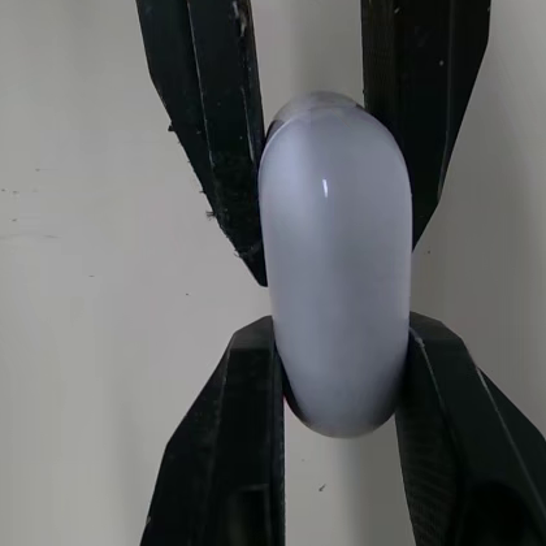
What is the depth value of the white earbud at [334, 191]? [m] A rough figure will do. Somewhere near 0.07 m.
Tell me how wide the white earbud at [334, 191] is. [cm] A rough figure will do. Roughly 2 cm.
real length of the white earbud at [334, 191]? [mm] It measures roughly 51 mm.
